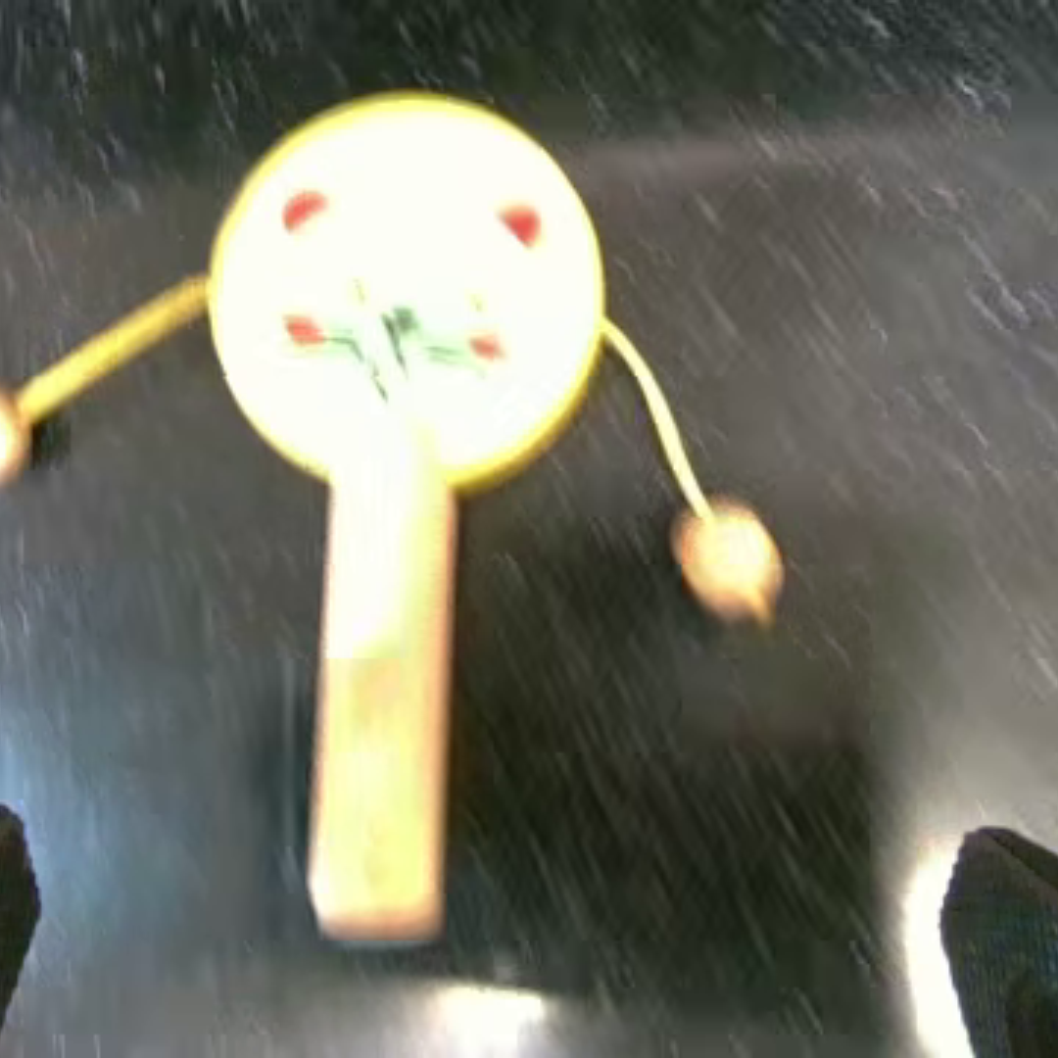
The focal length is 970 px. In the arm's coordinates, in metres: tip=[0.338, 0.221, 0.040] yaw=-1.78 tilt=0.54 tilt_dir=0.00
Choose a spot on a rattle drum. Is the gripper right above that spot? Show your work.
Rattle drum: pixel (401, 295)
Where the gripper would land: (513, 787)
Error right in the picture ≈ -0.014 m
Error up in the picture ≈ 0.059 m
Picture right, in the arm's axes = (cos(yaw), sin(yaw)) = (cos(-1.78), sin(-1.78)) = (-0.208, -0.978)
Picture up, in the arm's axes = (-sin(yaw), cos(yaw)) = (0.978, -0.208)
Move = error right × picture right + error up × picture up = -0.014 × (-0.208, -0.978) + 0.059 × (0.978, -0.208) = (0.061, 0.001) m
Goal = tip + move = (0.338, 0.221) + (0.061, 0.001) = (0.399, 0.222) m
Distance to move = √(0.061² + 0.001²) = 0.061 m
Lined up (within 0.02 m)? 0.061 ≥ 0.02, so no
